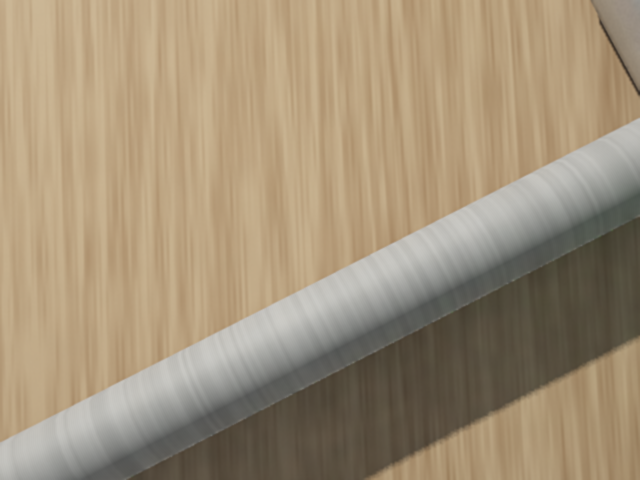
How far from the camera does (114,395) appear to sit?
9.02 inches

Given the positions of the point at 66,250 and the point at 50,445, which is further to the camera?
the point at 66,250

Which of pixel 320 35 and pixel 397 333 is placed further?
pixel 320 35

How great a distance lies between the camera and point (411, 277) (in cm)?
22.7

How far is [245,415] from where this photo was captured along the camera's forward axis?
231 mm

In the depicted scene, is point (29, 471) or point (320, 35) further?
point (320, 35)

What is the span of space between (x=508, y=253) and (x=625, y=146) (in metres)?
0.044

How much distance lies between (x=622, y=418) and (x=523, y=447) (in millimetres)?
31

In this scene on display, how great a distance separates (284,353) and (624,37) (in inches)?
5.19

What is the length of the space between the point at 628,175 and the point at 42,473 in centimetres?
17.6

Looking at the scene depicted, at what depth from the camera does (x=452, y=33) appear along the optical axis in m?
0.258

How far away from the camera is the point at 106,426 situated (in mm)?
224

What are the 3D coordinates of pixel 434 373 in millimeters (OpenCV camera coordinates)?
(34, 40, 251)

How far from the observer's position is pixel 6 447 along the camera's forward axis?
22.9 centimetres

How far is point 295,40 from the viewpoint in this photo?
0.846ft

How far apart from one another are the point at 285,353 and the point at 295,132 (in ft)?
0.229

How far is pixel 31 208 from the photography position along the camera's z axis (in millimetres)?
253

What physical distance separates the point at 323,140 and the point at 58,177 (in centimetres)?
8.0

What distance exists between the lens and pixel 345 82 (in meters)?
0.257

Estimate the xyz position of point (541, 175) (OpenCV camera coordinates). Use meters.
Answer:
(0.062, -0.018, 0.235)

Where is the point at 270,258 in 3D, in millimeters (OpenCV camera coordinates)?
(-15, 6, 253)
